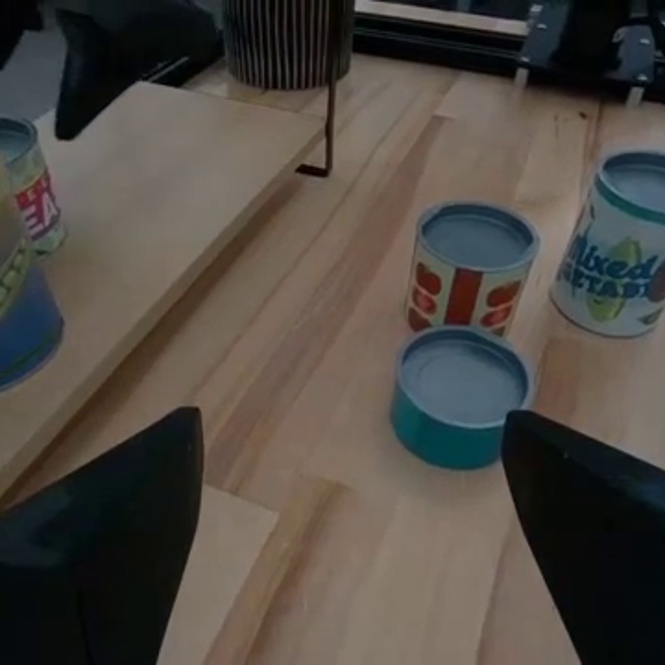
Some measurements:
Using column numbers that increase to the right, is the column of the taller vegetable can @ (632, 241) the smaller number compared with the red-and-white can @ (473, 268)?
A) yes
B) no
B
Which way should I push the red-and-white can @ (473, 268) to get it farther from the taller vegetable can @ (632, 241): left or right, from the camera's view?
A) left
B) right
A
